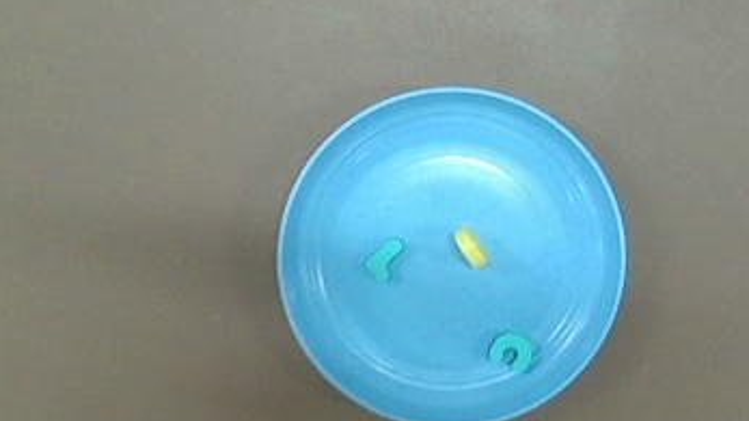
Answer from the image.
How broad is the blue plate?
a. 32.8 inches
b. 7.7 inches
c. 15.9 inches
b
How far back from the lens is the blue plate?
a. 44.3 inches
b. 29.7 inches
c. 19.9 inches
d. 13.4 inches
c
